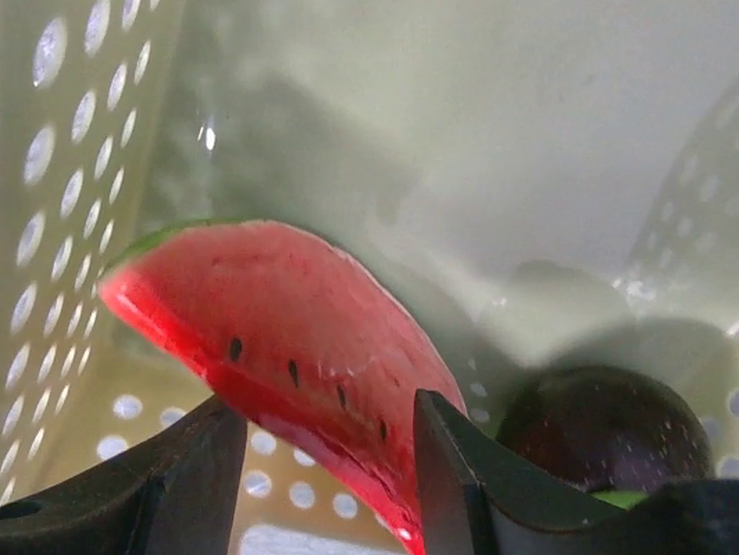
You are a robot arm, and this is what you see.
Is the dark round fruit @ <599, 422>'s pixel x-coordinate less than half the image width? No
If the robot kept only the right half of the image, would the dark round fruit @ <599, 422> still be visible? Yes
